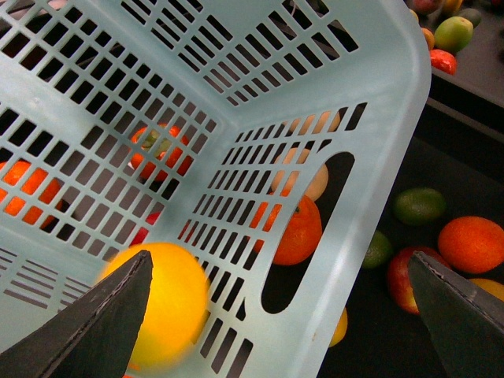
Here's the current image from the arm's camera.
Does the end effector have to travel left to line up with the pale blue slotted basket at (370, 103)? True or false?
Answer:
false
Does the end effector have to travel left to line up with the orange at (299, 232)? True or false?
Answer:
false
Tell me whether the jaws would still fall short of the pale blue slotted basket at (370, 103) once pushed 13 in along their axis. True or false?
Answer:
false
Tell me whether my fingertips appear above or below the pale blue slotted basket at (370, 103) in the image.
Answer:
below
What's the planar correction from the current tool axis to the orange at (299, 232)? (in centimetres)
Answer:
4.9 right / 16.4 down
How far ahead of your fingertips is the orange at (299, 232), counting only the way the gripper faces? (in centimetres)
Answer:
23.2
